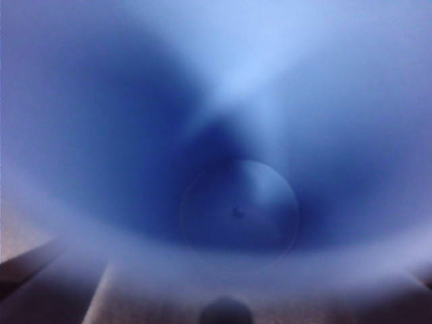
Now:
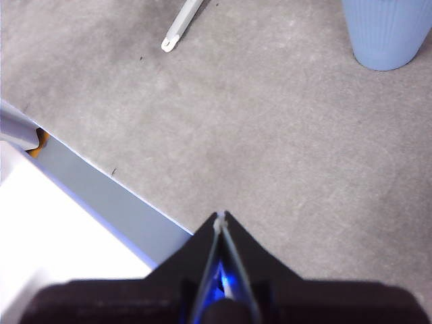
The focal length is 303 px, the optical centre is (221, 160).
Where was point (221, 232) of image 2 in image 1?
on the gripper
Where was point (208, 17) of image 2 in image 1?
out of view
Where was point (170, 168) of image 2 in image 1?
out of view
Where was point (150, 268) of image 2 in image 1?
out of view
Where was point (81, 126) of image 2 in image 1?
out of view
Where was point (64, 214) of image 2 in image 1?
out of view
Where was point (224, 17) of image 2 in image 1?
out of view
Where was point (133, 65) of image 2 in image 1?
out of view
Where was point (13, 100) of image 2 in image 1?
out of view
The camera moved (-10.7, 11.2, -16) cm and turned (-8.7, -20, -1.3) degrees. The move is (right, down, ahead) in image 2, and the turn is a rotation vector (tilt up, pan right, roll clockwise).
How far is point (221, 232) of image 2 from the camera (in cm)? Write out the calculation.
Same point in image 1: it moves with the camera, so can't triangulate
Depth by eye ≈ 11.1 cm
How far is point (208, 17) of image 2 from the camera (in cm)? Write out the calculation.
Same point in image 1: out of view, so can't triangulate
Depth by eye ≈ 38.8 cm
